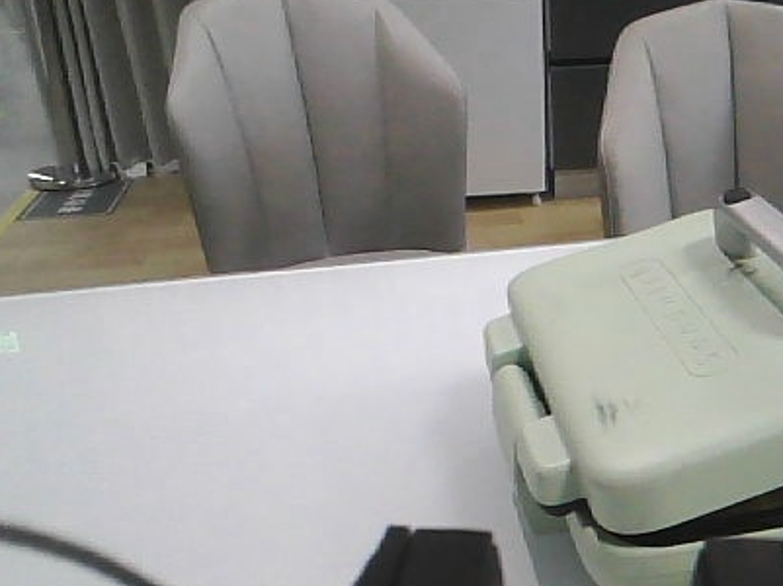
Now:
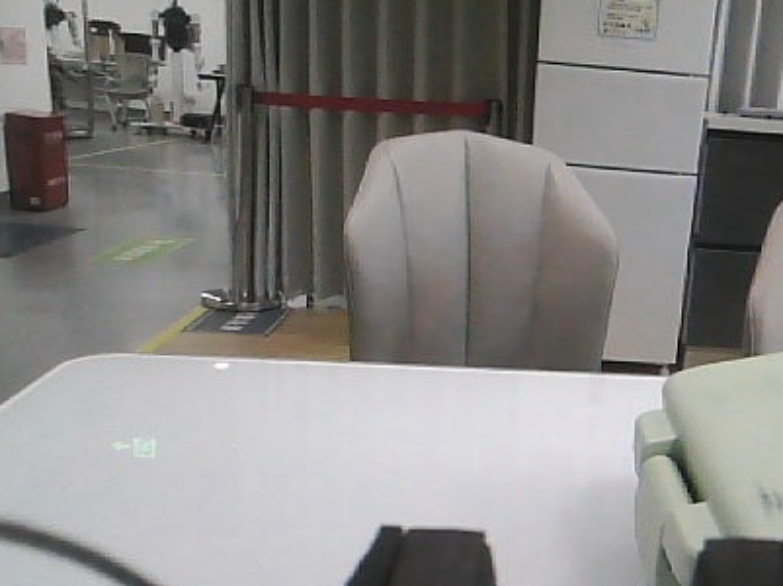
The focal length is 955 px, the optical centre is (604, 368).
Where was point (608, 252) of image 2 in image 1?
[455, 100]
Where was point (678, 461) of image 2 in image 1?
[527, 370]
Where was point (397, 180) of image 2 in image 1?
[214, 47]
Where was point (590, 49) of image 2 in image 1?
out of view
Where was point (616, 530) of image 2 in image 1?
[483, 427]
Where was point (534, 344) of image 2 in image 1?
[393, 204]
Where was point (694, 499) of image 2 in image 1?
[544, 410]
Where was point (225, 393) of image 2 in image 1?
[70, 334]
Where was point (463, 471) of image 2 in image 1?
[329, 387]
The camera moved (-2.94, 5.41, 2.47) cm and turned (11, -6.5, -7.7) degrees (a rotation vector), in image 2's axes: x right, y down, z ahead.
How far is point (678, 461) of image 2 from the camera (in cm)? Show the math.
Match in image 1: (527, 370)
Lens distortion: small
With the camera's turn undone = (527, 370) rotated by (-11, 6.5, 7.7) degrees = (623, 552)
Disparity in y = 552 − 461 = 91 px
Pixels from centre = 552 − 368 = 184 px
Depth = (focal length × move down − pixels from centre × move ahead) ÷ disparity = (955 × 5.41 − 184 × 2.47) ÷ 91 = (5166.55 − 454.48) ÷ 91 = 4712.07 ÷ 91 = 51.8 cm
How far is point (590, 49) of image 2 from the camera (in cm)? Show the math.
Match in image 1: out of view, so can't triangulate
Depth ≈ 319.6 cm
